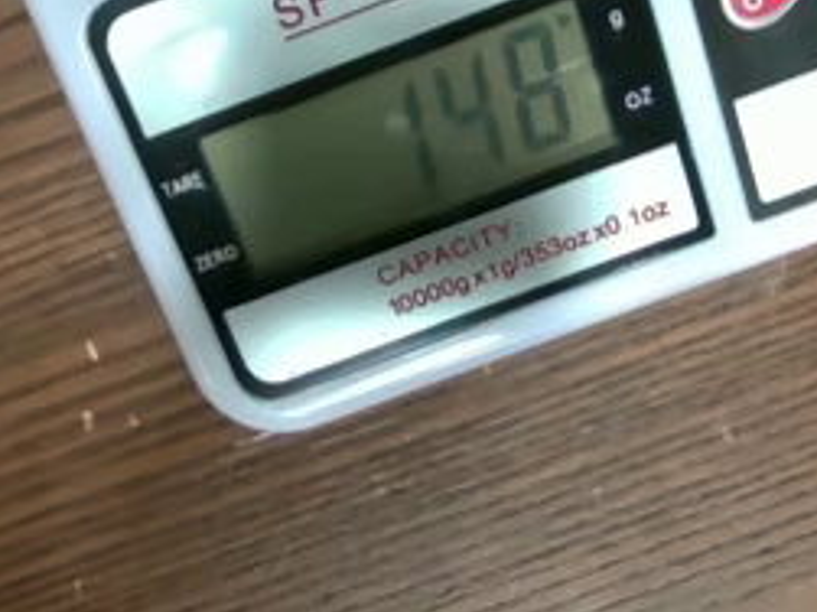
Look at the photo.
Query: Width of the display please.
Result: Somewhere near 21 millimeters.
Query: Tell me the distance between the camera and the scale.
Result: Approximately 135 millimeters.
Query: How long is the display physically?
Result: It measures roughly 51 millimeters.
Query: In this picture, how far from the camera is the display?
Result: Roughly 139 millimeters.
